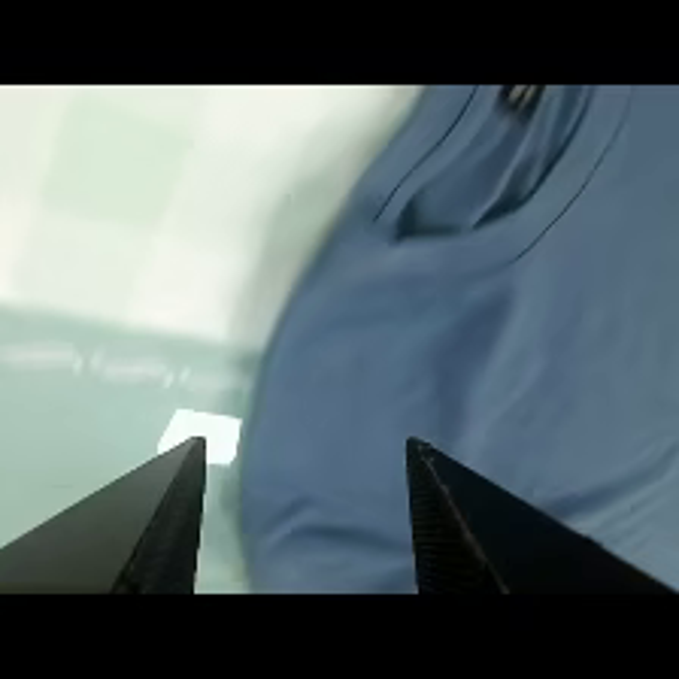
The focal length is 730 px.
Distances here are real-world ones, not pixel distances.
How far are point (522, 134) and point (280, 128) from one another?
10.4 cm

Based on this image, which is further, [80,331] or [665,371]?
[665,371]

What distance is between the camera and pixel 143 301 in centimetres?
26.4

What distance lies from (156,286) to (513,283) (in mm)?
164

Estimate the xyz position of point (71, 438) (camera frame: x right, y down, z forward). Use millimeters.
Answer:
(-96, 34, 284)

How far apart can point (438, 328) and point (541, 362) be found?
0.07 m

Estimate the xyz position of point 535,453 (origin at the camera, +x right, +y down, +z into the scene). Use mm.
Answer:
(124, 58, 413)

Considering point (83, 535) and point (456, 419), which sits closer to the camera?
point (83, 535)

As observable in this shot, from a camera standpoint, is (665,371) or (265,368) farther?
(665,371)

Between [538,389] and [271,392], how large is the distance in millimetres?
153

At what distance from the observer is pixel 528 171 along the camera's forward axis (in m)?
0.30

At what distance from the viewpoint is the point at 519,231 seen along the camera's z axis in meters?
0.32

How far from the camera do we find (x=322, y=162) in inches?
10.33

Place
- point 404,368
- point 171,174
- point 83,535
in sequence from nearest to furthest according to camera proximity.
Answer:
point 83,535, point 171,174, point 404,368

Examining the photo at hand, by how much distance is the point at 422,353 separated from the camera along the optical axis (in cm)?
33.5

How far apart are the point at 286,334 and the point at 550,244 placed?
0.423ft

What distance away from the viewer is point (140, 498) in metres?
0.09

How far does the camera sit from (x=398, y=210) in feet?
0.94

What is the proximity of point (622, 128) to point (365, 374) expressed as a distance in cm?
15.3

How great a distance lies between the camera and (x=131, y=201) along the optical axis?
0.24 meters

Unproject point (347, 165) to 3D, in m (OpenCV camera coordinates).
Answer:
(0.011, -0.068, 0.267)

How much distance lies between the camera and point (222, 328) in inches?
11.16

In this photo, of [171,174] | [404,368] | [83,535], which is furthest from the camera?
[404,368]
